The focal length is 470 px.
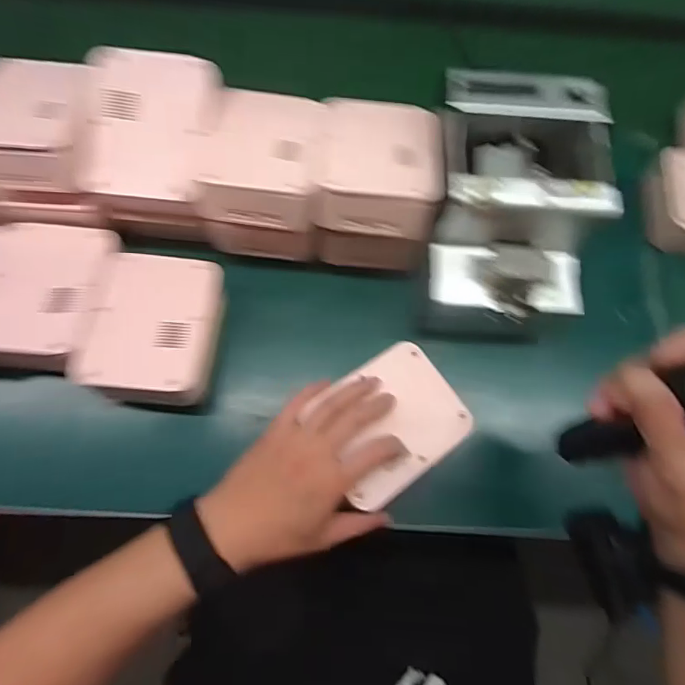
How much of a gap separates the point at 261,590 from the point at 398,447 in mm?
228

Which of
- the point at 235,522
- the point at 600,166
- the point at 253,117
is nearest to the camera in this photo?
the point at 235,522

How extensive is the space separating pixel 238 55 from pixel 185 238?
58.0 centimetres

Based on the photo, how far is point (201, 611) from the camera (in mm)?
450

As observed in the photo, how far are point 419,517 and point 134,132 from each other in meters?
0.451

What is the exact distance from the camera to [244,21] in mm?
829

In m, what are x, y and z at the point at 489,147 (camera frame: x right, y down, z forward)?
(0.123, -0.163, 0.397)

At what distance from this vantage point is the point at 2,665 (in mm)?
301

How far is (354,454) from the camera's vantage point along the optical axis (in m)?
0.351

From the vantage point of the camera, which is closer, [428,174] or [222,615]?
[428,174]

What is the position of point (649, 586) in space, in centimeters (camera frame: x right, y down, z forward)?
(20.1, 15.9, 31.0)

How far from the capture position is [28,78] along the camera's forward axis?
1.362ft

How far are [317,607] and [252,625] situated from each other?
6.4 centimetres

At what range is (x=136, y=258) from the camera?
17.01 inches

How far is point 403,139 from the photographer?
15.89 inches

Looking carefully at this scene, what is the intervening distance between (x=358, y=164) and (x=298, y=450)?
23.5 cm

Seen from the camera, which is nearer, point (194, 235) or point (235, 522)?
point (235, 522)

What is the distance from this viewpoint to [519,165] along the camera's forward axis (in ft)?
1.306

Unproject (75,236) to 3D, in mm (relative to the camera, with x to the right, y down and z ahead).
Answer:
(-246, -98, 437)

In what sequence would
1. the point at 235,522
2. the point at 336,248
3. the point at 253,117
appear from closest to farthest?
the point at 235,522, the point at 253,117, the point at 336,248

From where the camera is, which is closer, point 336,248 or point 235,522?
point 235,522

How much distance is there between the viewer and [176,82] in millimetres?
406

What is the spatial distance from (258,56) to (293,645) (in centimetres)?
91.4
